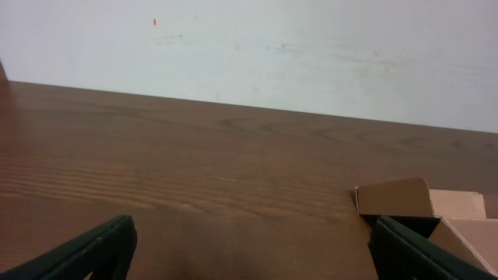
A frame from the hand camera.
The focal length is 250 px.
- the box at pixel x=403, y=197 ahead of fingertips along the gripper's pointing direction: 141mm.
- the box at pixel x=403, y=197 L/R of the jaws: Right.
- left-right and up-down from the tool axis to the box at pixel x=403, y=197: Right 162mm, then down 99mm.
